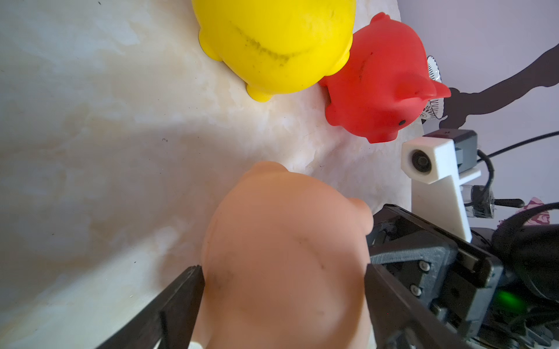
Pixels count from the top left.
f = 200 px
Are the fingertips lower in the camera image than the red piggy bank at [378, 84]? Yes.
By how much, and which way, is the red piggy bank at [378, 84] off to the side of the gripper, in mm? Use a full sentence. The sideways correction needed to align the end effector with the red piggy bank at [378, 84] is 93 mm to the right.
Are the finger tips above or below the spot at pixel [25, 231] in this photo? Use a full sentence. The finger tips appear below the spot at pixel [25, 231] in the photo.
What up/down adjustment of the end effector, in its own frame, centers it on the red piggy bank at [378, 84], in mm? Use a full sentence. The up/down offset of the red piggy bank at [378, 84] from the tool axis, in gripper coordinates, is 70 mm up.
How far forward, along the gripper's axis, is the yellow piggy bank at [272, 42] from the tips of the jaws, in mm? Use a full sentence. To be level with the yellow piggy bank at [272, 42], the gripper must still advance 72 mm.
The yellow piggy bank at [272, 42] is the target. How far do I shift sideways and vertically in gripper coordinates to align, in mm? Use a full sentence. The alignment correction needed for the yellow piggy bank at [272, 42] in the end effector's frame is 5 mm to the left and 98 mm up.
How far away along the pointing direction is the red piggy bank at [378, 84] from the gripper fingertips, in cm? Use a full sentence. Depth-wise, along the approach, the red piggy bank at [378, 84] lies in front of the fingers by 13.9 cm.
